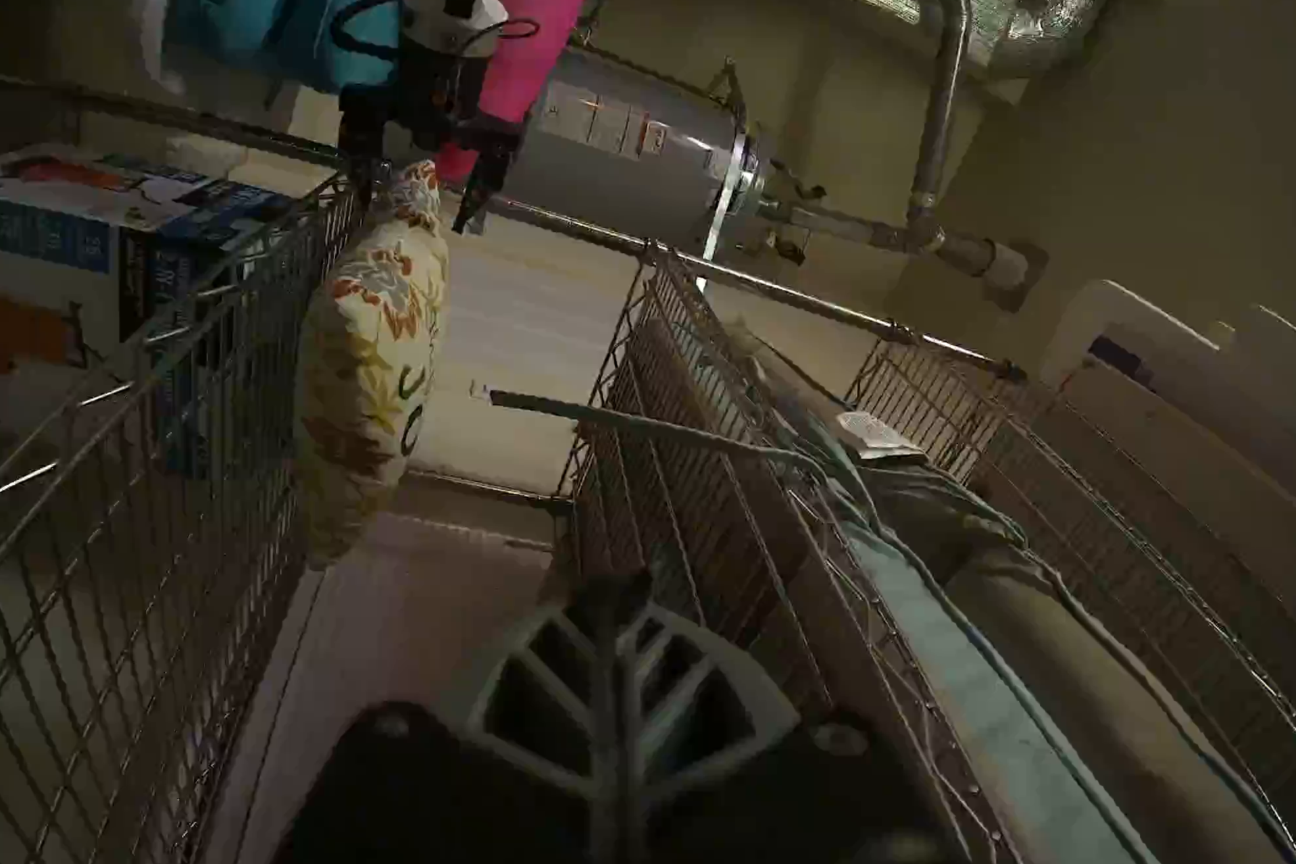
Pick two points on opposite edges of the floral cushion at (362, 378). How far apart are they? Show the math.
Physical span ≈ 40.4 cm
Opposite edges: (331, 560), (399, 171)
Span in pixels = √((399 - 331)² + (560 - 171)²) = 395 px
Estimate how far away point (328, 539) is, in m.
0.61
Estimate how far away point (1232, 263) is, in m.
1.59
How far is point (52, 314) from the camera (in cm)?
49.5
